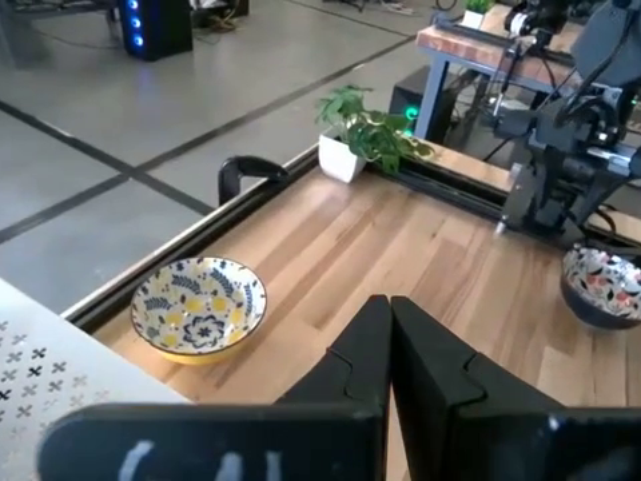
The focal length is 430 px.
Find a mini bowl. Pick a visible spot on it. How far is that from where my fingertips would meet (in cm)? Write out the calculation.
Where the fingertips would meet: pixel (395, 319), depth ~ 11.0 cm
Mini bowl: pixel (199, 302), depth ~ 44.8 cm
Ahead = object depth - fingertip depth = 44.8 - 11.0 = 33.8 cm
Right of the fingertips ~ -17.2 cm
Down from the fingertips ~ 4.2 cm
Total distance = sqrt(ahead**2 + right**2 + down**2) = sqrt(33.8**2 + (-17.2)**2 + 4.2**2) = 38.2 cm
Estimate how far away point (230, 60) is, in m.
3.241
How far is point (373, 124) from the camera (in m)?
0.653
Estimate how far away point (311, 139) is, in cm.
248.9
